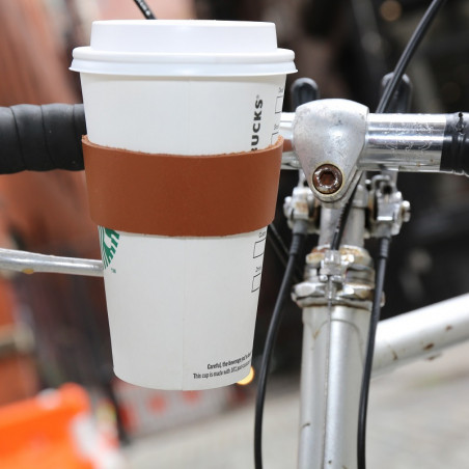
Quick check: width of the handlebar clamp bolt seen at (327, 178)? Use mm. Just the number. 13
How wide must the gripper open to fit around the white paper coffee cup seen at (184, 116)? Use mm. Just the number. 77
Give me a length estimate for the white paper coffee cup seen at (184, 116). Use mm. Just the number. 153
Determine the length of the brown leather cup sleeve seen at (182, 190). Use mm. Just the number. 78
